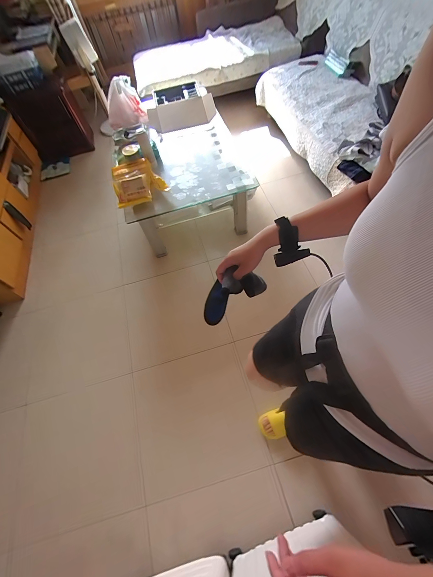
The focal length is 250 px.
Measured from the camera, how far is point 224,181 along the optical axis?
1470 mm

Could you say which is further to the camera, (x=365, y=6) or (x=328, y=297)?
(x=365, y=6)

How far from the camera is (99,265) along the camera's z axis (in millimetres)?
1704

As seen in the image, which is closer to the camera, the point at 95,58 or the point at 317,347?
the point at 317,347

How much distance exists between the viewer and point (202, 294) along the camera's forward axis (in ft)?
5.568

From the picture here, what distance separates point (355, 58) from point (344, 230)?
2.277 m

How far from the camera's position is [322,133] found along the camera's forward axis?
1644 millimetres

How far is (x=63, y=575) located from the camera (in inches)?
37.84

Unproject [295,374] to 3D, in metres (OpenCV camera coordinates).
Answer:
(0.147, 0.160, 0.468)

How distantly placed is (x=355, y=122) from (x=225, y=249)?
115.9cm

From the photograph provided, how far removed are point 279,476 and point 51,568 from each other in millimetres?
968

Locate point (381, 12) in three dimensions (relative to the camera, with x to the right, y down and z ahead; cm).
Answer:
(114.2, -191.4, 174.1)

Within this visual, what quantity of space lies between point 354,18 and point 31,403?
3375 millimetres

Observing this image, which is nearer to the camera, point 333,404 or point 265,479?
point 333,404

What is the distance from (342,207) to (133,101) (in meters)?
1.865

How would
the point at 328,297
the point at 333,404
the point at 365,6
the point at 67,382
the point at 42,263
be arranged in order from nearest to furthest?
the point at 333,404
the point at 328,297
the point at 67,382
the point at 42,263
the point at 365,6

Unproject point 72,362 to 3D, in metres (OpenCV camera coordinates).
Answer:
(-0.824, 0.426, 1.438)

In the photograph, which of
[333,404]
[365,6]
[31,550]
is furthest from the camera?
[365,6]

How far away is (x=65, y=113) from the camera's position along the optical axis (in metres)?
1.846

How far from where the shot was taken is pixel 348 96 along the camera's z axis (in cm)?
179.3

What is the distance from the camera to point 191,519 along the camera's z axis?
1039mm

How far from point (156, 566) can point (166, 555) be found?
4.5 centimetres

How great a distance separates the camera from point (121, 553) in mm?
983
